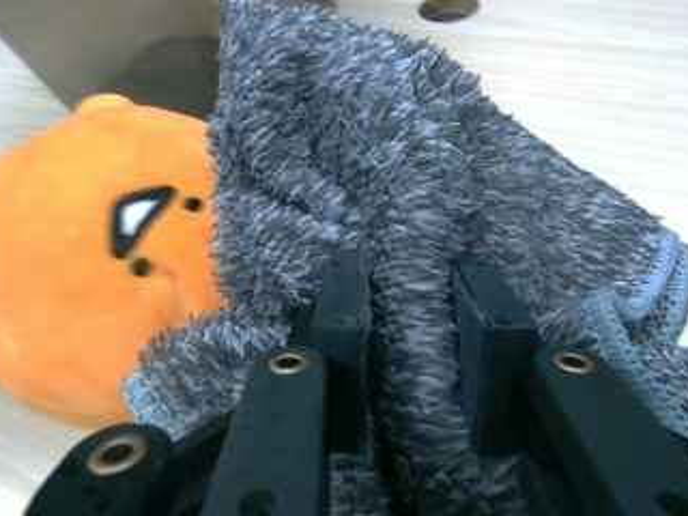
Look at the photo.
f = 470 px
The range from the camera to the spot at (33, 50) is 0.316 metres.
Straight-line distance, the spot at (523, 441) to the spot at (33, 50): 0.376 metres.
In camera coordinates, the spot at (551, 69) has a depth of 0.308 metres.
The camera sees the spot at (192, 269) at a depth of 0.128 metres.
